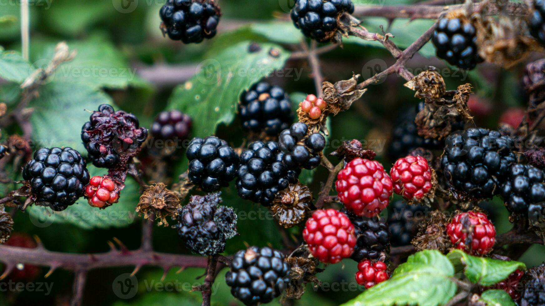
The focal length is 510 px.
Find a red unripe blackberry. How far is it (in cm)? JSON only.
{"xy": [364, 187], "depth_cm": 13.2}
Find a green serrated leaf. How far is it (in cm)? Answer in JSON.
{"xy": [224, 85], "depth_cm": 18.3}
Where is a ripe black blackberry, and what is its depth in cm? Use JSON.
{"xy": [477, 161], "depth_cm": 13.4}
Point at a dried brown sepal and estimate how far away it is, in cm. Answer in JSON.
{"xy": [352, 151], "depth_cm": 14.1}
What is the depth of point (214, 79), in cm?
18.8
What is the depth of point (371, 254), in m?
0.14
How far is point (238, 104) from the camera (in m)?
0.17
